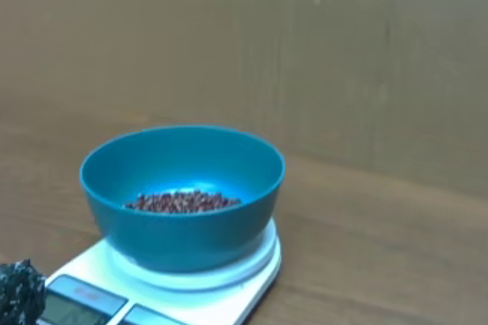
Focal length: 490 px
The white scale @ 141,324 and the bowl @ 177,158 sit about 17 centimetres from each other.
The width of the bowl is 14 centimetres.
